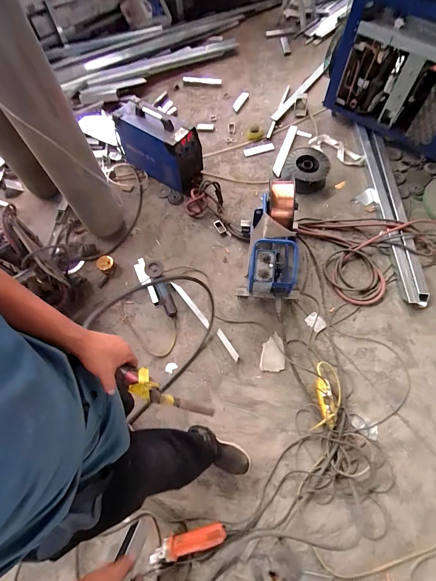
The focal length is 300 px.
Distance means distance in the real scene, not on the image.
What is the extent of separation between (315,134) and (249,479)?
1927 millimetres

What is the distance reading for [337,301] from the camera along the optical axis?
56.18 inches

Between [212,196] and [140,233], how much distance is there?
43.0 cm

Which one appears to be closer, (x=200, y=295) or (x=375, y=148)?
(x=200, y=295)

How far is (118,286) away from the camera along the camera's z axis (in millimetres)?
1490

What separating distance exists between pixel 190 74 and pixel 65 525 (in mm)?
2642

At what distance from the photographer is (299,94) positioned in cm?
187.2

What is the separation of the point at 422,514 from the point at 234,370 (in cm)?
85.4

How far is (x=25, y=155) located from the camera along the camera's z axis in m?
1.213

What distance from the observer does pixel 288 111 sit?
1.857 meters

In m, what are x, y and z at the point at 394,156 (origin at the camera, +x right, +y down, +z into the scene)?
(1.025, -0.782, 1.722)

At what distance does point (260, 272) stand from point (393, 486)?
3.148 ft

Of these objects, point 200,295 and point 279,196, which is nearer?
point 279,196

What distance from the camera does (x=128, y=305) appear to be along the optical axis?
55.85 inches

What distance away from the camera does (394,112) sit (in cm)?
167.6

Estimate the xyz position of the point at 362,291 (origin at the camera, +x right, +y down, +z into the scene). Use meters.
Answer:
(0.708, 0.005, 1.449)

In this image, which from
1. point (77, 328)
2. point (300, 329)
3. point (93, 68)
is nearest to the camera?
point (77, 328)

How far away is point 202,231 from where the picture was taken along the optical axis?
5.158 feet

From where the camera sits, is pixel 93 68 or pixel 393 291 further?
pixel 93 68

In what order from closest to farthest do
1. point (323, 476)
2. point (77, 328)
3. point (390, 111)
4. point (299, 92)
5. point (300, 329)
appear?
point (77, 328), point (323, 476), point (300, 329), point (390, 111), point (299, 92)

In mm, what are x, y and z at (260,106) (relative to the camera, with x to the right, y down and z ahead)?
(281, -1214, 1947)

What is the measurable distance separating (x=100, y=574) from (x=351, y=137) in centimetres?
215.0

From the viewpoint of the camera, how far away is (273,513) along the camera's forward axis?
110.4cm
